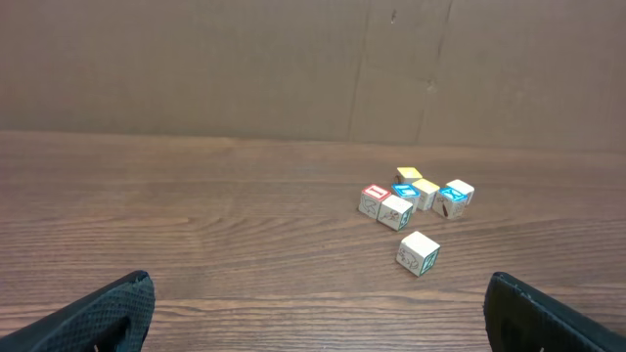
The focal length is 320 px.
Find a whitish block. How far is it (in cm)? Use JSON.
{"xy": [418, 252], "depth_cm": 32.7}
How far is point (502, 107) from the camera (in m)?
0.639
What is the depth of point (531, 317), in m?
0.069
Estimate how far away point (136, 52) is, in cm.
52.7
